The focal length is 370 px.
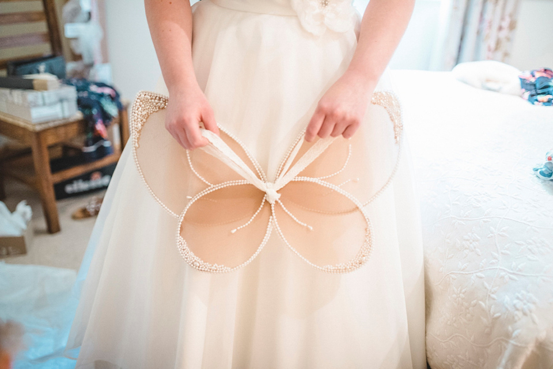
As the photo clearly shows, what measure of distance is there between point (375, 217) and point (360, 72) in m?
0.27

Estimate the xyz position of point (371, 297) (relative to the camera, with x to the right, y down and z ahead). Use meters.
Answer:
(0.18, 0.22, 0.71)

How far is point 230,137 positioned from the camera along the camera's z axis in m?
0.63

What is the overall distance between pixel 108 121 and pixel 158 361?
144 cm

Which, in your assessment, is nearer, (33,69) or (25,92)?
(25,92)

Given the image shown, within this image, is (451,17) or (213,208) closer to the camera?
(213,208)

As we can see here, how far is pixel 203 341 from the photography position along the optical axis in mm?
652

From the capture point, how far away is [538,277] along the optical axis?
0.57 metres

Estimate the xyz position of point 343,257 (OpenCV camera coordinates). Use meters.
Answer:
(0.12, 0.13, 0.63)

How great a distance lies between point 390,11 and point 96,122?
154 cm

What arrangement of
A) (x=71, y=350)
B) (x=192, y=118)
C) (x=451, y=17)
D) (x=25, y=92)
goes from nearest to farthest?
(x=192, y=118), (x=71, y=350), (x=25, y=92), (x=451, y=17)

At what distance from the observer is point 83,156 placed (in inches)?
74.2

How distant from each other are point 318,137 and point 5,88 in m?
1.65

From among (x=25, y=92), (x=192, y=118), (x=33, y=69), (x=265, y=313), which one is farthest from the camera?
(x=33, y=69)

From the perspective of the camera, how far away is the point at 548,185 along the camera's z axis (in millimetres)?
733

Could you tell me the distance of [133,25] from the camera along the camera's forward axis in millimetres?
2295

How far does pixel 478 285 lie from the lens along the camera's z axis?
2.08 feet

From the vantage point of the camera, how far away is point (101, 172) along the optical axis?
2039 millimetres

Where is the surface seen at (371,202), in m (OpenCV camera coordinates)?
(0.17, 0.03, 0.66)

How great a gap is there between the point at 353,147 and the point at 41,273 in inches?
49.4

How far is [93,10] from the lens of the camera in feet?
7.34

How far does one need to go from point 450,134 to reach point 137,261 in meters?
0.86
